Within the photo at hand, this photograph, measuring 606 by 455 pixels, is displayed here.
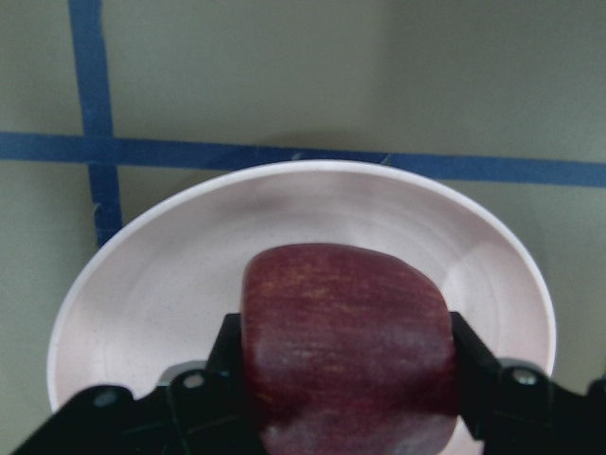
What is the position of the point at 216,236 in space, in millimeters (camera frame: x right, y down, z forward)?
(-35, 4, 166)

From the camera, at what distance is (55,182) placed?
6.30 inches

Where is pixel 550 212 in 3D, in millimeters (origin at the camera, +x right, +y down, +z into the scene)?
(100, -6, 185)

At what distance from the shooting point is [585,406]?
0.333 feet

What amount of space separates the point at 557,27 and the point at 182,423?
0.168 meters

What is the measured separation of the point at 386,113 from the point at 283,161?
0.041 metres

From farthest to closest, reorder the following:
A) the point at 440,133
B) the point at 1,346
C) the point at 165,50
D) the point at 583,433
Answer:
the point at 1,346
the point at 440,133
the point at 165,50
the point at 583,433

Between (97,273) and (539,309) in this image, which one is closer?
(97,273)

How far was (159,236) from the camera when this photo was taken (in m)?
0.155

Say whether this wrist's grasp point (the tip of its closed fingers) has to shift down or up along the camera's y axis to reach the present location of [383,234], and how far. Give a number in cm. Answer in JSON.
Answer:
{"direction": "up", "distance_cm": 3.5}

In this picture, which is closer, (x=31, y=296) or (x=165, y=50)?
(x=165, y=50)

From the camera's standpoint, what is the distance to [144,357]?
18.8 cm

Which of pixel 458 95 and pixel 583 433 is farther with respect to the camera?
pixel 458 95

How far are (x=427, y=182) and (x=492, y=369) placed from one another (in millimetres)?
60

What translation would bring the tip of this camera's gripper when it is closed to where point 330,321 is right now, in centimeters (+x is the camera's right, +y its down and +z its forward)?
(-0.6, -1.2, -3.5)

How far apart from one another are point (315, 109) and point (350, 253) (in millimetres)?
54

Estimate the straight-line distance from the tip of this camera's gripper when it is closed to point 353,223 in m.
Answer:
0.042

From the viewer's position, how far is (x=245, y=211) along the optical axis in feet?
0.526

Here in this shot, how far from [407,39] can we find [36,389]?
214 millimetres

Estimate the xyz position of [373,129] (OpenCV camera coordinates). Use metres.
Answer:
(0.023, -0.035, 0.162)

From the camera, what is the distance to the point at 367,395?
0.120 meters

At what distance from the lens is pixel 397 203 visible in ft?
0.525

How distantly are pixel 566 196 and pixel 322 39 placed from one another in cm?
11.8

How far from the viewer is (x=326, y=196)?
16.0cm

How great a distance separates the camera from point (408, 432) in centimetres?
12.2

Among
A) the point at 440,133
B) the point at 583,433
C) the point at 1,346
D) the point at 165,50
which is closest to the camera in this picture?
the point at 583,433

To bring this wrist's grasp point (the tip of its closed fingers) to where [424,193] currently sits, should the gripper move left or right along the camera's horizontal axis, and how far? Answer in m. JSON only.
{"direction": "right", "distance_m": 0.027}
